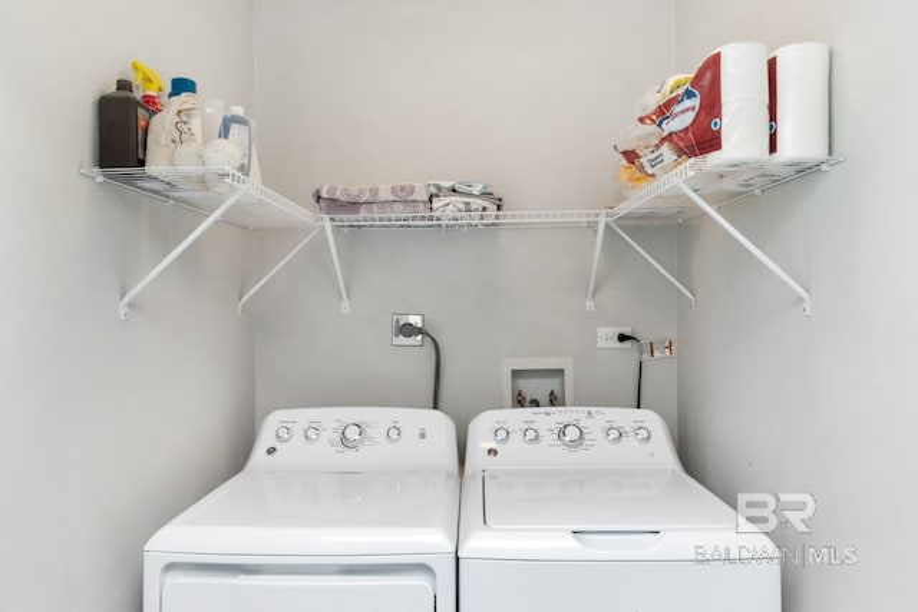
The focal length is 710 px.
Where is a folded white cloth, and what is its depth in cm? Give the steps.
Pixel: (461, 204)
Endpoints: (431, 204), (497, 205)
Apparent span = √((497 − 431)² + (205 − 204)²) = 66 px
True span ≈ 20.6 cm
Depth = focal length × true span / apparent span = 710 × 20.6 / 66 = 221.6 cm
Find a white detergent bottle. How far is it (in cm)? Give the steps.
Pixel: (175, 123)
Endpoints: (154, 172), (194, 82)
Apparent span = √((194 − 154)² + (172 − 82)²) = 98 px
True span ≈ 23.3 cm
Depth = focal length × true span / apparent span = 710 × 23.3 / 98 = 168.8 cm
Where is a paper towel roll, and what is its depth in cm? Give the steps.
Pixel: (725, 108)
Endpoints: (709, 164), (750, 43)
Apparent span = √((750 − 709)² + (164 − 43)²) = 128 px
True span ≈ 28.0 cm
Depth = focal length × true span / apparent span = 710 × 28.0 / 128 = 155.3 cm
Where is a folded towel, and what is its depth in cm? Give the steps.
Pixel: (373, 194)
Endpoints: (313, 194), (429, 192)
Apparent span = √((429 − 313)² + (194 − 192)²) = 116 px
True span ≈ 36.3 cm
Depth = focal length × true span / apparent span = 710 × 36.3 / 116 = 222.2 cm
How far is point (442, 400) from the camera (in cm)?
252.2
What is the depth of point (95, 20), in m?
1.642
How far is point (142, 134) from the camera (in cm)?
165.5
